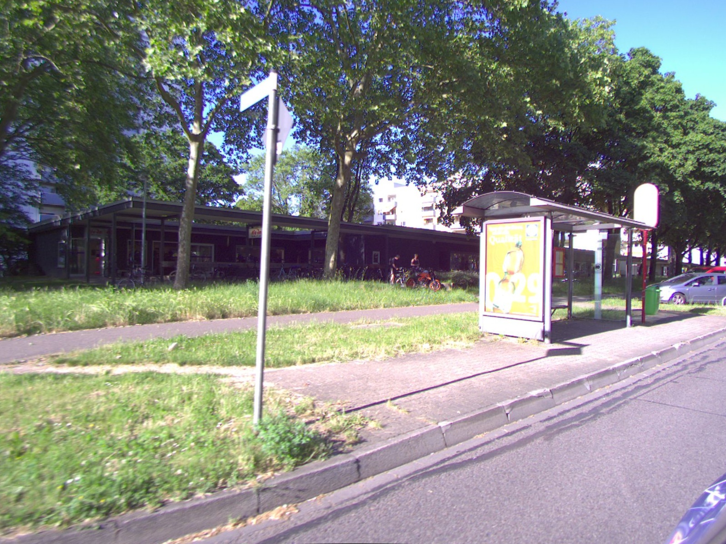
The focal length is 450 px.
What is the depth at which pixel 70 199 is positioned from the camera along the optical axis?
31.0 m

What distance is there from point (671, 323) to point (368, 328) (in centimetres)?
810

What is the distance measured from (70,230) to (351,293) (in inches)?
803

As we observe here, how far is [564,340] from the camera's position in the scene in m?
8.36

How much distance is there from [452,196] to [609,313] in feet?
55.5

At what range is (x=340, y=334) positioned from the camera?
771cm

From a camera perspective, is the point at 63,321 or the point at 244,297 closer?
the point at 63,321

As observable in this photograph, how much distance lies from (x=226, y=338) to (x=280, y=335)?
0.94 metres

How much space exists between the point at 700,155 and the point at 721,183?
273 centimetres

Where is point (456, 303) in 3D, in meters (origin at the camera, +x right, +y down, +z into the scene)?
(3.16, 1.01, 15.24)

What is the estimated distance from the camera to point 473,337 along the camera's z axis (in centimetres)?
821

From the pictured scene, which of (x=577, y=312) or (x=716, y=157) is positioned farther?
(x=716, y=157)

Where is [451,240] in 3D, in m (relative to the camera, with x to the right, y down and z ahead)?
(7.51, -2.60, 38.18)

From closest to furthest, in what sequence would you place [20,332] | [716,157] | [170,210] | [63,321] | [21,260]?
[20,332], [63,321], [170,210], [716,157], [21,260]

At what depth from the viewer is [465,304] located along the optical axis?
14844 millimetres

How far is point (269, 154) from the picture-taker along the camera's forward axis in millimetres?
3912

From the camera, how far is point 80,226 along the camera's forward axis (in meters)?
28.0

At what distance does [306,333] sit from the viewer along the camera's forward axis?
781 cm

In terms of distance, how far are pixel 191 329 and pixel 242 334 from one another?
58.8 inches

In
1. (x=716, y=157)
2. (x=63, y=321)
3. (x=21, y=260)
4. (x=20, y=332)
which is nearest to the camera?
(x=20, y=332)

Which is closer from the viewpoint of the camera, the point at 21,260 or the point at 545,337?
the point at 545,337

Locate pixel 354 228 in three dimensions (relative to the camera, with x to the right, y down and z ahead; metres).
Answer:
(-0.55, -2.63, 28.23)

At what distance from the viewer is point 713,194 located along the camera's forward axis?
1202 inches
